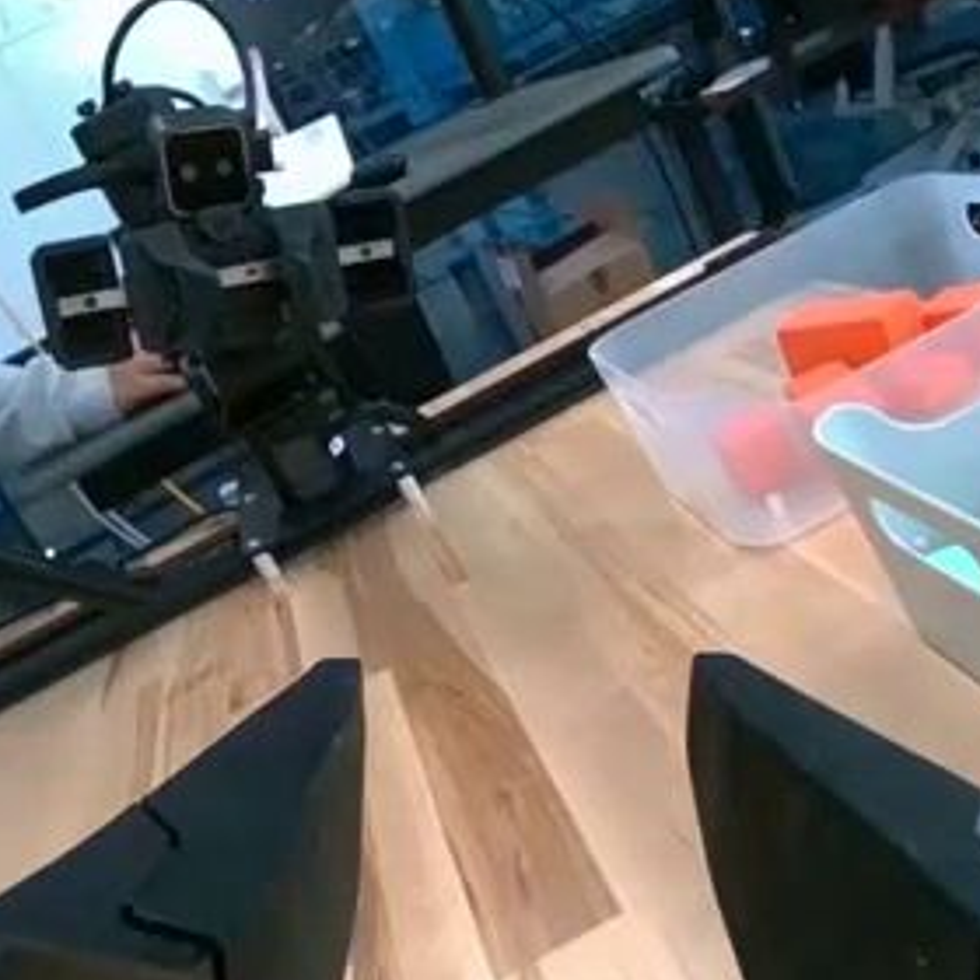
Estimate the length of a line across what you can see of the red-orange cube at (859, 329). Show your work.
True size ≈ 6.9 cm
Edge pixels: (778, 341), (923, 321)
Apparent size = √((923 - 778)² + (341 - 321)²) = 146 px
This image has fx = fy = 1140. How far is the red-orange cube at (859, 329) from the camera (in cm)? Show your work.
Distance = focal length × true size / apparent size = 1140 × 6.9 / 146 = 53.9 cm
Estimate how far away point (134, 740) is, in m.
0.618
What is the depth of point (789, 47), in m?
2.387
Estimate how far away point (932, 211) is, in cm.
58.7
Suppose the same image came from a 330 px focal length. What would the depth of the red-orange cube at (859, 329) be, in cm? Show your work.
Distance = focal length × true size / apparent size = 330 × 6.9 / 146 = 15.6 cm
